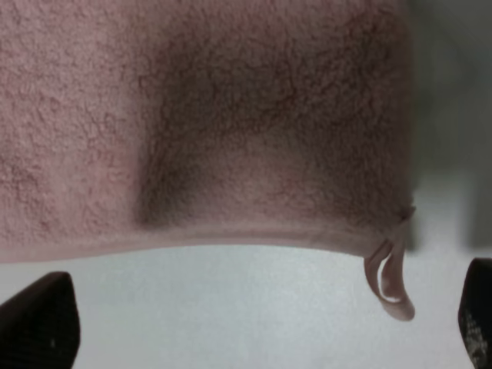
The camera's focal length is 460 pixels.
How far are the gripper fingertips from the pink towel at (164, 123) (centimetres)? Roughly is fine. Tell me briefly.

The gap from the gripper tips to the pink towel at (164, 123) is around 6 centimetres.

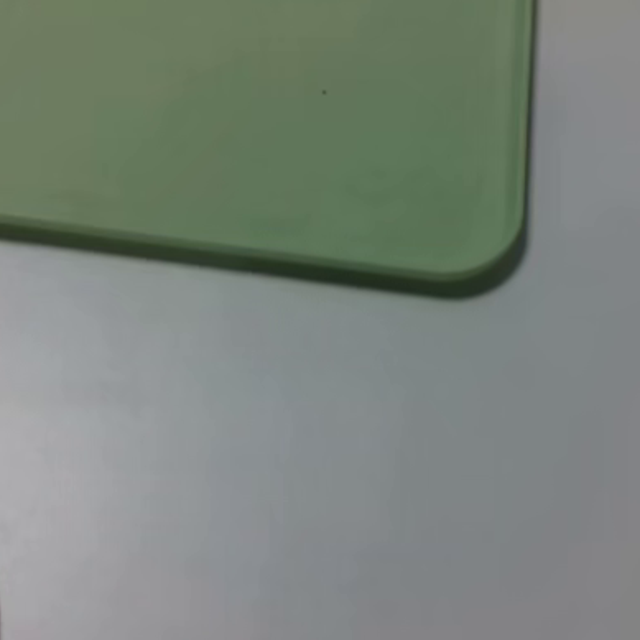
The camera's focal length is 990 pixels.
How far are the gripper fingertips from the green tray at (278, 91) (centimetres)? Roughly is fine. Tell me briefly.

The gap from the gripper tips to the green tray at (278, 91) is around 30 centimetres.

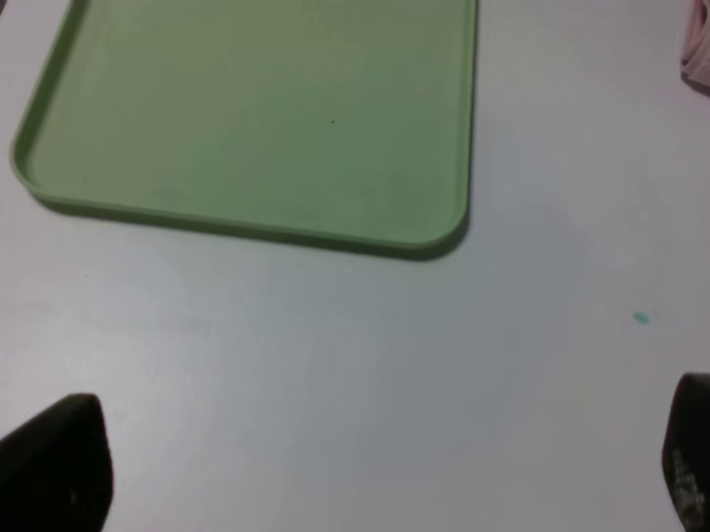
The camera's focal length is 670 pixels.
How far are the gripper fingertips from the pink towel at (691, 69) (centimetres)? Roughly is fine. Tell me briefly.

The gap from the gripper tips to the pink towel at (691, 69) is around 40 centimetres.

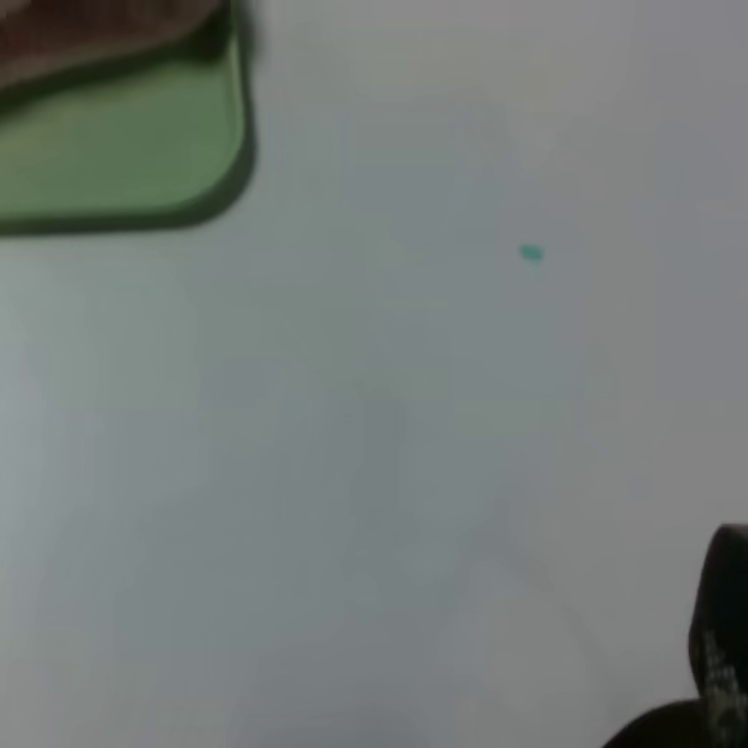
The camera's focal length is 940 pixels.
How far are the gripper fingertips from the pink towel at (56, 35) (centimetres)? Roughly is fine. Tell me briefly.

The gap from the gripper tips to the pink towel at (56, 35) is around 23 centimetres.

